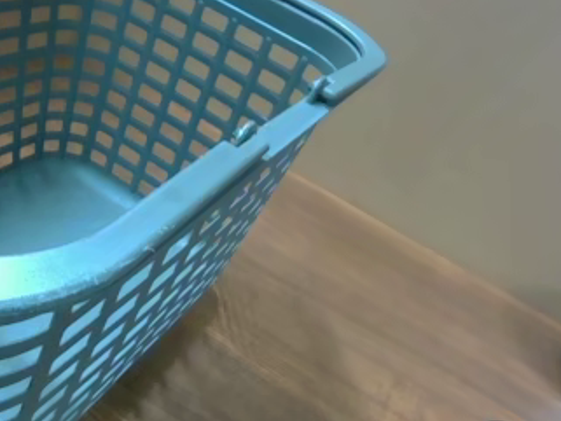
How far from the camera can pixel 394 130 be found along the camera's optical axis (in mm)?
784

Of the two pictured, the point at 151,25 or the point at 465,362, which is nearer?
the point at 151,25

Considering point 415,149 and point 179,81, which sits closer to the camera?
point 179,81

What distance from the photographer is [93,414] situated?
41.1 centimetres

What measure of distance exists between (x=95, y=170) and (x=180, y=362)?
23.1 centimetres

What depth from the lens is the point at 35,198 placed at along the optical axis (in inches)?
20.85

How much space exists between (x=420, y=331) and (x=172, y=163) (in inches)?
13.56

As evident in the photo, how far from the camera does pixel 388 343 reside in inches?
24.82

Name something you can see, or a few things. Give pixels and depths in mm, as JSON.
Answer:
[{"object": "desk", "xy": [345, 338], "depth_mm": 608}]

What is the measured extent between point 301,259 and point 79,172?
0.275 metres

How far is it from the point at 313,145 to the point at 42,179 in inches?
15.81

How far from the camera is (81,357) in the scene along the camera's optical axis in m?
0.244

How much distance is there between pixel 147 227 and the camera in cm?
17.4

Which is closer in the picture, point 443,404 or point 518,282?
point 443,404

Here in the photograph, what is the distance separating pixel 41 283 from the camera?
0.140 metres

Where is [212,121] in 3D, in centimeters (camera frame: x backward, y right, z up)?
(-52.0, -6.3, 8.1)

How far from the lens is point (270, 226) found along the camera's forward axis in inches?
28.15

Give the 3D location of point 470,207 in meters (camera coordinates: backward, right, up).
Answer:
(-0.794, 0.249, 0.003)
